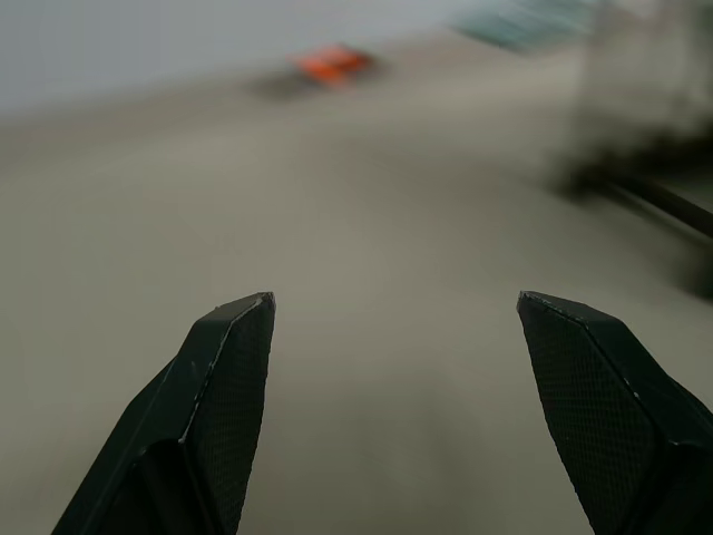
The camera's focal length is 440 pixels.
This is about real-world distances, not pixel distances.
From point [204, 321], how far is point [558, 328]? A rough figure will do.
Answer:
Around 7 centimeters, point to point.
Distance, point [552, 402] to point [199, 430]? A rough figure will do.
Answer:
My estimate is 7 centimeters.
How far into the scene is point [135, 400], counting from the camera? A rough figure will do.
Answer:
The depth is 6 centimeters.
Roughly how far is point [612, 326] from point [233, 466] in the actual scene? A rough figure will do.
Answer:
Roughly 7 centimeters in a straight line.
Check whether the distance from the camera to point [552, 402] is below 3 centimeters.
Answer:
no
